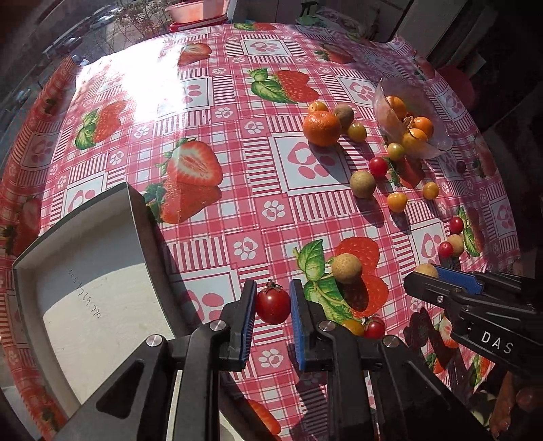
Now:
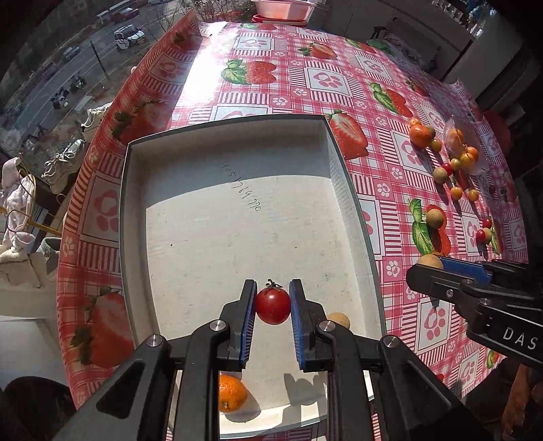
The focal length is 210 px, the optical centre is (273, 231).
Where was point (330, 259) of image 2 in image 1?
hidden
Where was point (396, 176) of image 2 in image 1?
[273, 215]
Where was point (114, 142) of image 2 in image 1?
[9, 259]
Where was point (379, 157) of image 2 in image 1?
[242, 193]
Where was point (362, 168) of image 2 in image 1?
[209, 224]
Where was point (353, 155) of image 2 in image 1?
[196, 207]
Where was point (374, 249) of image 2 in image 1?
hidden
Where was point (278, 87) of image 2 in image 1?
[119, 136]
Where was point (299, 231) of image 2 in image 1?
[136, 335]
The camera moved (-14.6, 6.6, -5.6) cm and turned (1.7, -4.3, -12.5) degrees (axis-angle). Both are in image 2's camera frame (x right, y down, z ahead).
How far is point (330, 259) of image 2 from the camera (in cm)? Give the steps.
Same point in image 1: hidden, so can't triangulate
Depth by eye ≈ 19.3 cm
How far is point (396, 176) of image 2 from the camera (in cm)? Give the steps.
Same point in image 1: (273, 215)
Lens distortion: too large to triangulate
Depth by eye ≈ 23.3 cm
